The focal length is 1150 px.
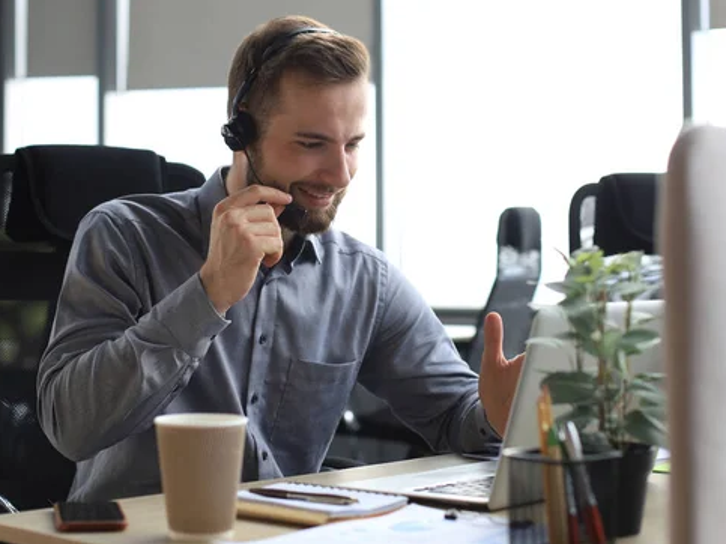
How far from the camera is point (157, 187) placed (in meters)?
2.06

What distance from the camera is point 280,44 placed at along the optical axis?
1788mm

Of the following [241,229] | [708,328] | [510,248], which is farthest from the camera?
[510,248]

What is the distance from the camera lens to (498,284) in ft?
11.2

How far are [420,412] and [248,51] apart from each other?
0.64 metres

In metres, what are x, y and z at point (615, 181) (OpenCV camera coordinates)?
(0.57, -0.20, 2.59)

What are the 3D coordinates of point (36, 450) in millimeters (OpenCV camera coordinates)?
(-532, 291, 1877)

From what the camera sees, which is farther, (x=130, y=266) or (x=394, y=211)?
(x=394, y=211)

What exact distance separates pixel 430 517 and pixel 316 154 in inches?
31.1

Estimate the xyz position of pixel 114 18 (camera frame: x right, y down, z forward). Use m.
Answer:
(-1.24, -1.26, 5.75)

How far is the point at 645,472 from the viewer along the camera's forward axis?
3.41 ft

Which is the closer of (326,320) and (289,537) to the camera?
(289,537)

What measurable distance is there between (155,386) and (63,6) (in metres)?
4.83

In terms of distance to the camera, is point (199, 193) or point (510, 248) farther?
point (510, 248)

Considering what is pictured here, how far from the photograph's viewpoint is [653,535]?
1052 millimetres

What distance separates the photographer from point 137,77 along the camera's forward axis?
222 inches

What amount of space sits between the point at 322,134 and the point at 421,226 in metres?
3.19

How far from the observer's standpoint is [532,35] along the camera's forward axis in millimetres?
4640

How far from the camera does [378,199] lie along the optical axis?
502 centimetres

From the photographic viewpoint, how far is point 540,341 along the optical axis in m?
1.04

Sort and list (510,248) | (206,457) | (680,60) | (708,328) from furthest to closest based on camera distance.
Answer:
(680,60)
(510,248)
(206,457)
(708,328)

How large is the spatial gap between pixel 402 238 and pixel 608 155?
3.24ft

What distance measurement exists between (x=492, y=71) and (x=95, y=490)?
11.2ft
